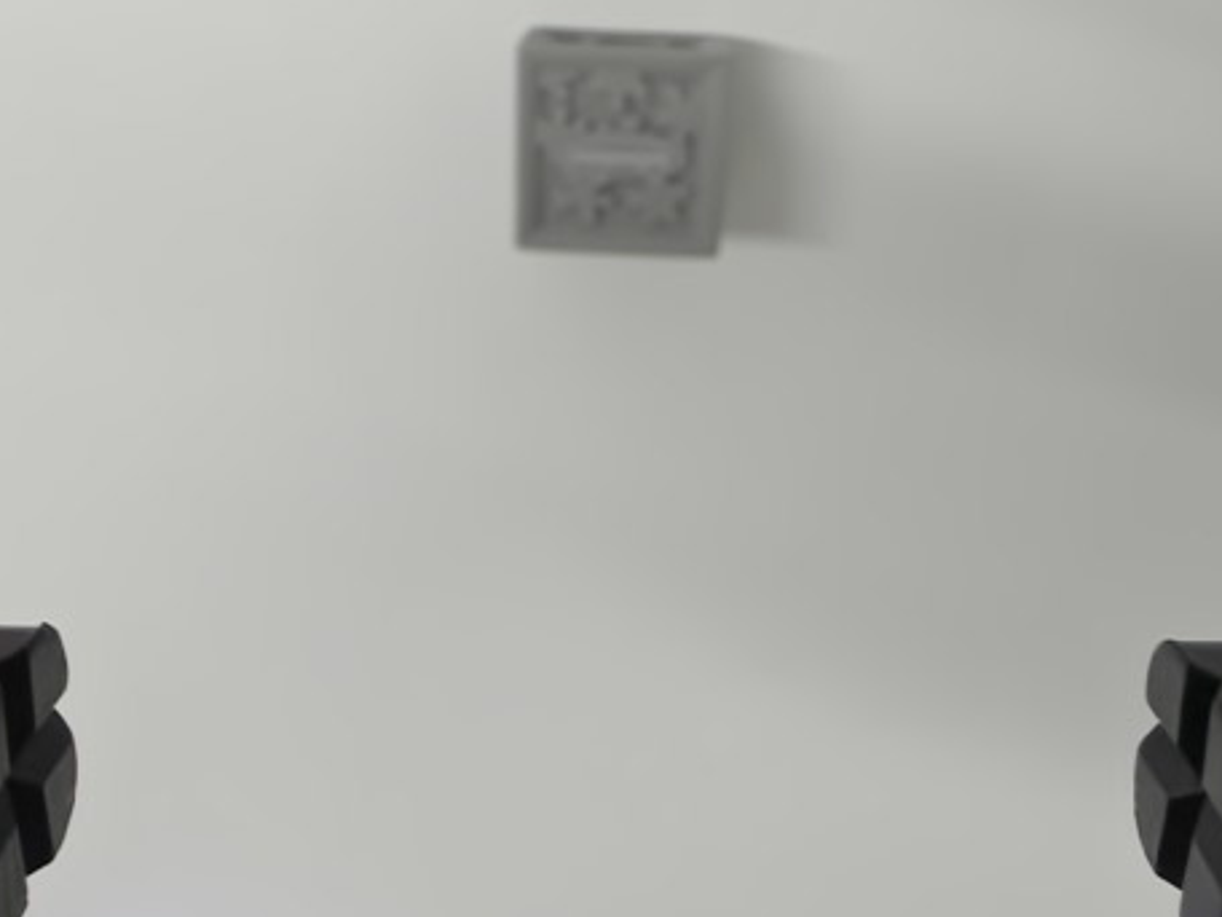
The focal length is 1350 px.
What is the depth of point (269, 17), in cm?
39.0
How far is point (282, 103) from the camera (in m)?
0.396
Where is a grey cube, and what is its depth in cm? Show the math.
Position in the image: (625, 108)
Edges: (521, 137), (725, 147)
Size in pixels = √((725 − 521)² + (147 − 137)²) = 204 px
Actual size ≈ 5.3 cm
Distance from the camera = focal length × actual size ÷ size in pixels = 1350 × 5.3 ÷ 204 = 35.1 cm
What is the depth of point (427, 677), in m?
0.447
